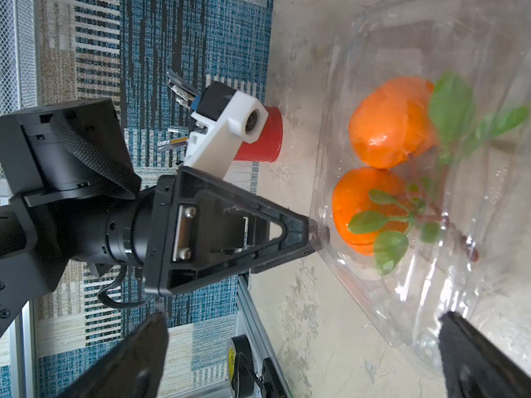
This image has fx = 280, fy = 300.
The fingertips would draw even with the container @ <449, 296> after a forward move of 77 millimetres.
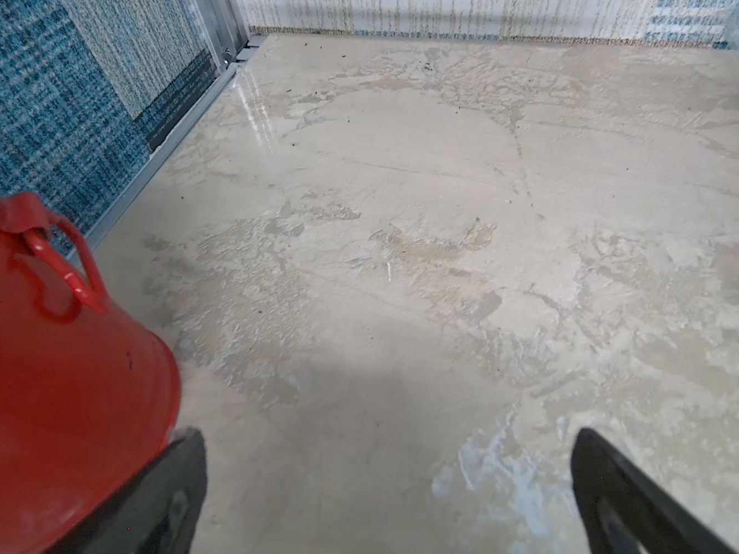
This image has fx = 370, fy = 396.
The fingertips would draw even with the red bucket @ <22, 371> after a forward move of 15 millimetres.
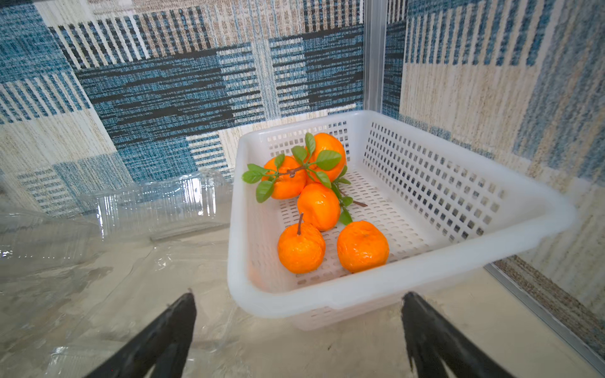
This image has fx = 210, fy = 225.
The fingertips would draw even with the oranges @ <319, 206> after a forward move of 172 millimetres.
